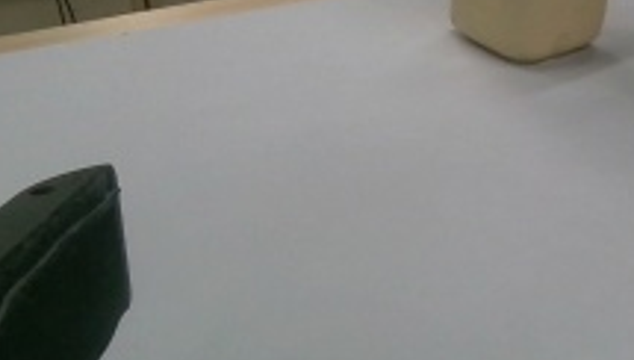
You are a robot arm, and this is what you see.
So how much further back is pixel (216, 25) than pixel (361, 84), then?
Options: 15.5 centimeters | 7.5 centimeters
7.5 centimeters
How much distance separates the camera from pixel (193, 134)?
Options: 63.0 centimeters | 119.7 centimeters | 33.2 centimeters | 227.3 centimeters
33.2 centimeters
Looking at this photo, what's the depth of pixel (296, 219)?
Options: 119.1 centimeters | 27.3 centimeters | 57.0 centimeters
27.3 centimeters
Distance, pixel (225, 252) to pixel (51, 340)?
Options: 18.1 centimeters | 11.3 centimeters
18.1 centimeters
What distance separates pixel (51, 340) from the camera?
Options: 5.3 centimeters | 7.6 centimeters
7.6 centimeters
